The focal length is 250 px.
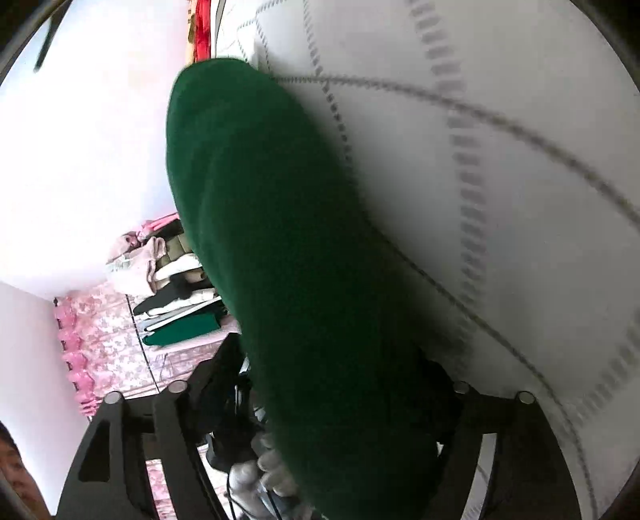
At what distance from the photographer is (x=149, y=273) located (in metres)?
1.416

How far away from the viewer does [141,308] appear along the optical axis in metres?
1.413

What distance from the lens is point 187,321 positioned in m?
1.572

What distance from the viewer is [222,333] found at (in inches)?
66.43

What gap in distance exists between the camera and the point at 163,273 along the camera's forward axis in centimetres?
143.9

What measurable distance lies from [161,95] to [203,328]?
1497mm

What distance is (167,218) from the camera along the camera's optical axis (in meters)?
1.589

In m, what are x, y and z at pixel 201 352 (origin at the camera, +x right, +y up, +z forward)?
(-0.933, -0.619, 1.708)

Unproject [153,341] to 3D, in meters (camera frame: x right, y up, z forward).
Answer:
(-1.217, -0.497, 1.462)

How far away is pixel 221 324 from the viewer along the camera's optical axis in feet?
5.493

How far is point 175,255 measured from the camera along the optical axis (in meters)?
1.478

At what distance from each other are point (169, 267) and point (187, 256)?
0.538ft

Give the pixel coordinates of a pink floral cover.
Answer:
(100, 340)
